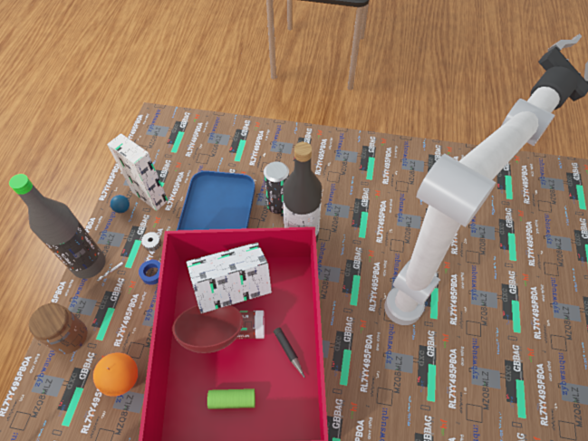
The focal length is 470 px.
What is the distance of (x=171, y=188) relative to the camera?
1138 millimetres

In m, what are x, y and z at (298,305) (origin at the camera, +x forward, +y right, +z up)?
(0.974, 0.009, -0.178)

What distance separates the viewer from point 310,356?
36.11 inches

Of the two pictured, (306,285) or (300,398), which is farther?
(306,285)

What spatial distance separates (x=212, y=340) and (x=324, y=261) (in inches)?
12.11

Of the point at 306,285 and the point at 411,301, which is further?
the point at 306,285

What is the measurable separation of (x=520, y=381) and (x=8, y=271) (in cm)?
177.2

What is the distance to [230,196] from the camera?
112.1 centimetres

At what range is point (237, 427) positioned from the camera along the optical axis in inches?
33.37

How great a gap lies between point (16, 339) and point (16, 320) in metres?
0.07

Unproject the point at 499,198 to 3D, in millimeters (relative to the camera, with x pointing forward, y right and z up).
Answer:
(1117, 486, 51)

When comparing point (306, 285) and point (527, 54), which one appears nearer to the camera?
point (306, 285)

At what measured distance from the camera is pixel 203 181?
3.758 feet

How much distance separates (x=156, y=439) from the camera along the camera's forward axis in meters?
0.81

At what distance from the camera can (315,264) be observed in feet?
2.93

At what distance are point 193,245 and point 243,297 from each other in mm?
169

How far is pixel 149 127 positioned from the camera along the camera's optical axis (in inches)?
49.00
